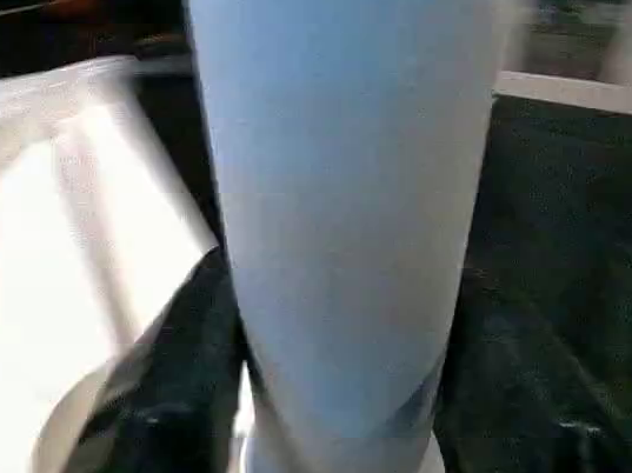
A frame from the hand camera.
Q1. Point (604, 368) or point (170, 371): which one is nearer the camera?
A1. point (170, 371)

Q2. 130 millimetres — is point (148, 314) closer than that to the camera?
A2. no

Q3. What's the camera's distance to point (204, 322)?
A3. 69 millimetres

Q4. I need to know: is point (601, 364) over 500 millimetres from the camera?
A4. no

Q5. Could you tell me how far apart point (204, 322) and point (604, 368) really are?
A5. 182 millimetres

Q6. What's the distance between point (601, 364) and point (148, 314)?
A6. 190 millimetres

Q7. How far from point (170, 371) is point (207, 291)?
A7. 17 millimetres

